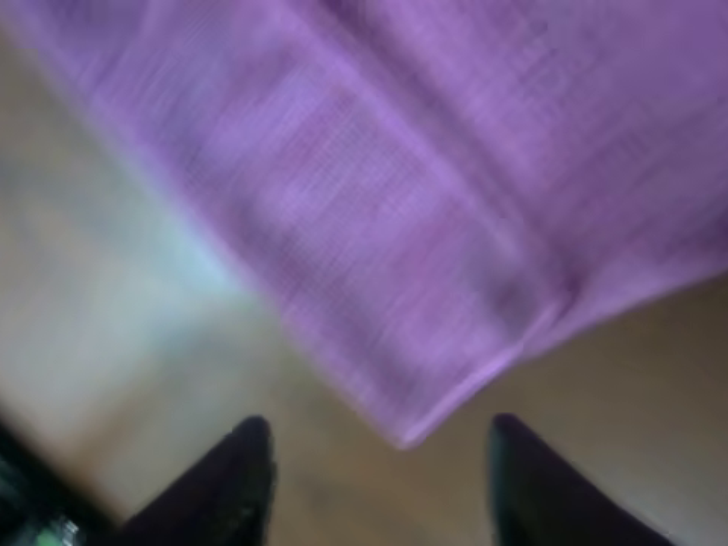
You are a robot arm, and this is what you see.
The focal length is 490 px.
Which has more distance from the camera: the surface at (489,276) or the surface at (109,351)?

surface at (109,351)

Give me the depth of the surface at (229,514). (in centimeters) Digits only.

7.1

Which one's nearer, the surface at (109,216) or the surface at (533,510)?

surface at (533,510)

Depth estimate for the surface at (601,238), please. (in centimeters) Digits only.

13.2

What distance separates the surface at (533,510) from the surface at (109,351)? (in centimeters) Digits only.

21.3

